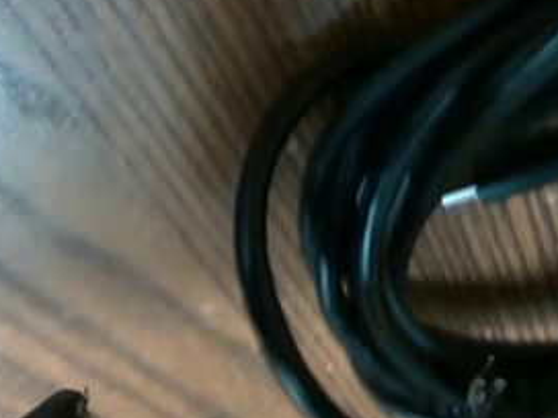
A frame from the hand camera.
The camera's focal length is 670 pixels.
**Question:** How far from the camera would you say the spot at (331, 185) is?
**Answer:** Around 11.5 centimetres.

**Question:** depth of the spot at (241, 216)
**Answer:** Around 12.3 centimetres.

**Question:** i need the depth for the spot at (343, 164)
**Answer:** Around 11.3 centimetres.

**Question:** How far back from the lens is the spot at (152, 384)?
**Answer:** Around 15.1 centimetres.

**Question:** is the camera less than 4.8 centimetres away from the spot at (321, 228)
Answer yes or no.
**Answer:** No.

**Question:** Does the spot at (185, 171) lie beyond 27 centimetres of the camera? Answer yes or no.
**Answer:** No.

